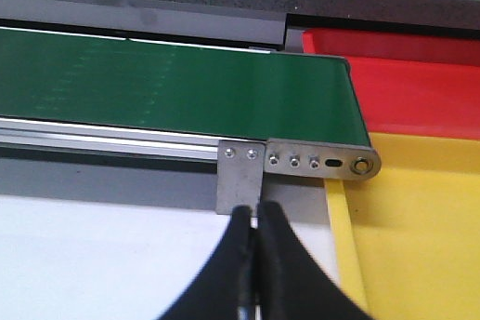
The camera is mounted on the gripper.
Q1. For a person standing where the camera is and facing the same way, which hand, left or right, is farther from the yellow tray at (444, 237)?
A1. Left.

Q2. To keep the part of the yellow tray at (444, 237) in the shot while discarding one half, right or left, which half goes?
A2. Left.

